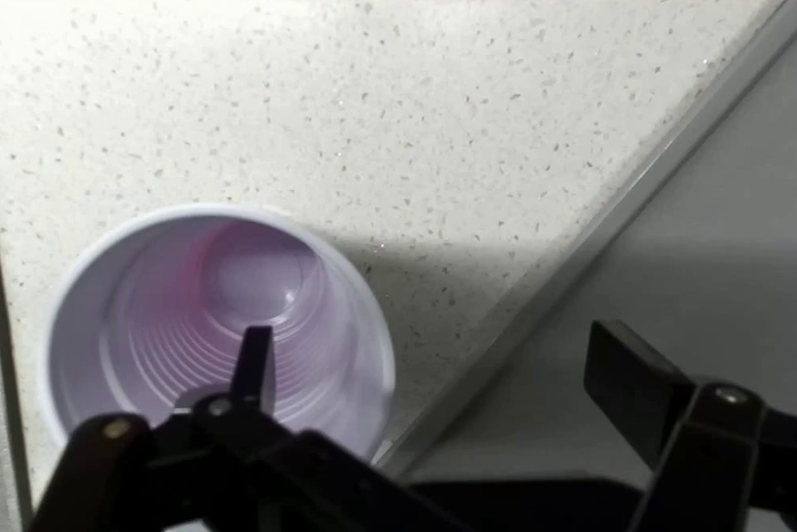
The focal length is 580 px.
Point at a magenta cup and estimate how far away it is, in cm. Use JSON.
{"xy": [207, 270], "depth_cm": 26.1}
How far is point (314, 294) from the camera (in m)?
0.261
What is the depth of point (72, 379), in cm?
16.1
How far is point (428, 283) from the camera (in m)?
0.266
